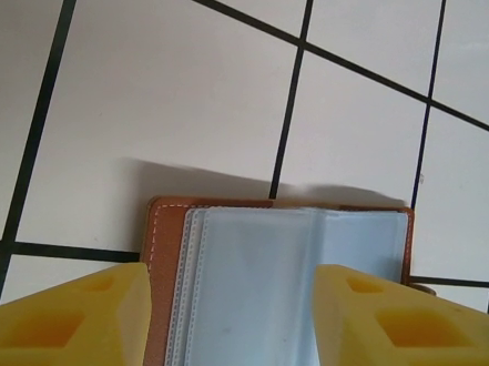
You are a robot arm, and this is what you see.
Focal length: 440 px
Along the approach axis, how far is the brown card holder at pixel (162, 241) ahead of the jaws? Answer in millimetres. Roughly is fine. Return JSON. Answer: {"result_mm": 54}
Is the brown card holder on the left or right of the gripper as seen in the photo? Return JSON. Answer: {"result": "left"}
